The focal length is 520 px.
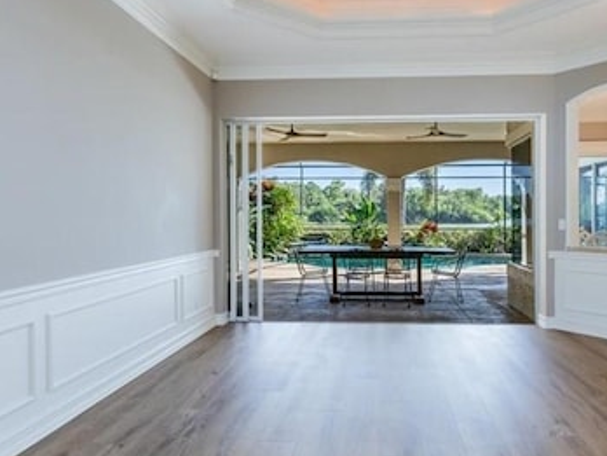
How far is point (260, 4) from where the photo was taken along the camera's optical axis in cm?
465

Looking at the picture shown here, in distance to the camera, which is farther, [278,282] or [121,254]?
[278,282]

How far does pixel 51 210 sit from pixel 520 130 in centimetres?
582

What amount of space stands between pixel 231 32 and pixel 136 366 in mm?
3113

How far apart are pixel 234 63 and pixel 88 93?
2.67 m

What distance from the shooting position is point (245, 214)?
6410 millimetres

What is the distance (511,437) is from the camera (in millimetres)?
2896

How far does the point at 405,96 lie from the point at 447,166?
8.29 metres

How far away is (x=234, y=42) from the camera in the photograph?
5.38 m

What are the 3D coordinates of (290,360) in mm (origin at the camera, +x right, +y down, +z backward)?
(-93, 1162, -4646)

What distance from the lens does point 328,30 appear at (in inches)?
200

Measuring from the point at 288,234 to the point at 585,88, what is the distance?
9.12 metres

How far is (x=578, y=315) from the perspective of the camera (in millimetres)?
5347

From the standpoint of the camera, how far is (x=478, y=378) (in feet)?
13.1

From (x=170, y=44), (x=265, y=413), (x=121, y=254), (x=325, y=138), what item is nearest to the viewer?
(x=265, y=413)

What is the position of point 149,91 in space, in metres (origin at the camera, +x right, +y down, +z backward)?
(-1.28, -1.15, -4.61)

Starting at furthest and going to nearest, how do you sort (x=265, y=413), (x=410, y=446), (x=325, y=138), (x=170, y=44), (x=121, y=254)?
(x=325, y=138) → (x=170, y=44) → (x=121, y=254) → (x=265, y=413) → (x=410, y=446)

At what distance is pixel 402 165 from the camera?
42.4ft

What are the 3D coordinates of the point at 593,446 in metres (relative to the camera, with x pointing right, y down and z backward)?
(1.60, 1.20, -2.72)

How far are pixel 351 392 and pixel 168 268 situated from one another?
2151 mm

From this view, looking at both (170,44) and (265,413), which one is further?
(170,44)

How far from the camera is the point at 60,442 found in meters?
3.14

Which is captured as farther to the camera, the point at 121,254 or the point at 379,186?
the point at 379,186
